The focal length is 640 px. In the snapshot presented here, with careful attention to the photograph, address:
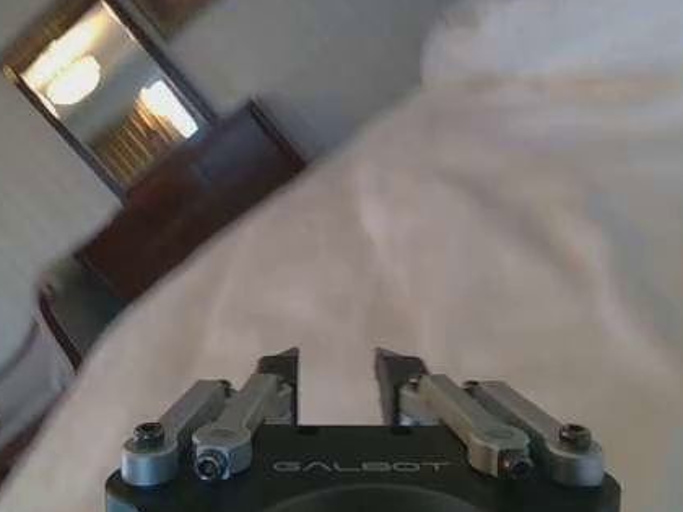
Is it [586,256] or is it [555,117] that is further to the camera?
[555,117]

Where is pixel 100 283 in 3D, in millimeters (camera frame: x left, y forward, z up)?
(1184, 3074, -136)

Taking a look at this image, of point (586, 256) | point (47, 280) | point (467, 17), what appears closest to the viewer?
point (586, 256)

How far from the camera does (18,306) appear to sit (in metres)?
3.473

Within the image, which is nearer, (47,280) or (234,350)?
(234,350)

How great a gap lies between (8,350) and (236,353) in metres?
3.363

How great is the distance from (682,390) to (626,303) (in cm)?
7.3

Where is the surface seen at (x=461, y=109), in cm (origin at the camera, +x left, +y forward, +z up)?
(-16.7, 89.2, 20.5)

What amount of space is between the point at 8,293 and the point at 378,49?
7.924 feet

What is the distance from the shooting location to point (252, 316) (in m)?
0.782

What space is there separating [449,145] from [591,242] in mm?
341

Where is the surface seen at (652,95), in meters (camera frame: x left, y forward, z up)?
(-0.256, 0.530, 0.133)

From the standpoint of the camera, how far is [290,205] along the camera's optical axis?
4.056 feet

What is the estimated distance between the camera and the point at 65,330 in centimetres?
283.9

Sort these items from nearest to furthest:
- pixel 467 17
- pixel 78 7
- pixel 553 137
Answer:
1. pixel 553 137
2. pixel 467 17
3. pixel 78 7

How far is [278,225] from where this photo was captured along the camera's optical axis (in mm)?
1131

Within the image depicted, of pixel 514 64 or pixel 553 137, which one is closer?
pixel 553 137

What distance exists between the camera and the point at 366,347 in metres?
0.498

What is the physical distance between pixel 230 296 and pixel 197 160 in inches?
82.31

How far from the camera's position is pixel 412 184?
691 mm

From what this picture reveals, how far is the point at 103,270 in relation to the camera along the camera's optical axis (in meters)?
3.020

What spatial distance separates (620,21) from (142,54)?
9.888 feet

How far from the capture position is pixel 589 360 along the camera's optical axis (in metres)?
0.325
